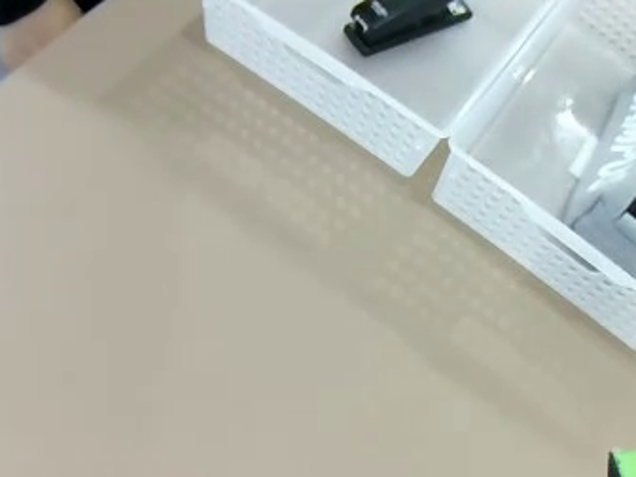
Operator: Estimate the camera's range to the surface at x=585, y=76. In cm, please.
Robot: About 58.2 centimeters.
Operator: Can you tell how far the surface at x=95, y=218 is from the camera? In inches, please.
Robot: About 17.5 inches.
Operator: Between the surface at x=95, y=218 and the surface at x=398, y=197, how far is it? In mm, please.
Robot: About 212 millimeters.
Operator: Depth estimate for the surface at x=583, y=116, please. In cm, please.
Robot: About 56.0 centimeters.
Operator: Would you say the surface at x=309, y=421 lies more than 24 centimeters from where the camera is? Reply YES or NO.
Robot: YES.
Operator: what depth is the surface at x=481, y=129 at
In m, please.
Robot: About 0.514 meters.
